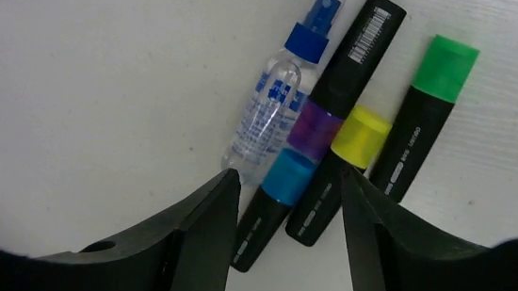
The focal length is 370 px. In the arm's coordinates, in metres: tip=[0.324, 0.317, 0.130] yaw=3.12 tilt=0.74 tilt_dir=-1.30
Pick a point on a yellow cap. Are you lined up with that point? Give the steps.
Yellow cap: pixel (361, 137)
Spot straight below the gripper: (331, 133)
Gap right in the image ~ 0.018 m
Gap up in the image ~ -0.002 m
Image right, in the arm's axes = (cos(yaw), sin(yaw)) = (cos(3.12), sin(3.12)) = (-1.000, 0.022)
Image up, in the arm's axes = (-sin(yaw), cos(yaw)) = (-0.022, -1.000)
Move = gap right * image right + gap up * image up = 0.018 * (-1.000, 0.022) + (-0.002) * (-0.022, -1.000) = (-0.018, 0.002) m
Goal = tip + move = (0.324, 0.317) + (-0.018, 0.002) = (0.306, 0.319) m
Distance to move = sqrt((-0.018)**2 + 0.002**2) = 0.018 m
Lined up (within 0.02 m)? 0.018 < 0.02, so yes
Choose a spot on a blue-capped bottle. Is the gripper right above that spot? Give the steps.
Blue-capped bottle: pixel (289, 76)
Spot straight below the gripper: (331, 133)
Gap right in the image ~ -0.026 m
Gap up in the image ~ 0.035 m
Image right, in the arm's axes = (cos(yaw), sin(yaw)) = (cos(3.12), sin(3.12)) = (-1.000, 0.022)
Image up, in the arm's axes = (-sin(yaw), cos(yaw)) = (-0.022, -1.000)
Move = gap right * image right + gap up * image up = -0.026 * (-1.000, 0.022) + 0.035 * (-0.022, -1.000) = (0.025, -0.036) m
Goal = tip + move = (0.324, 0.317) + (0.025, -0.036) = (0.349, 0.281) m
Distance to move = sqrt(0.025**2 + (-0.036)**2) = 0.044 m
Lined up (within 0.02 m)? 0.044 >= 0.02, so no
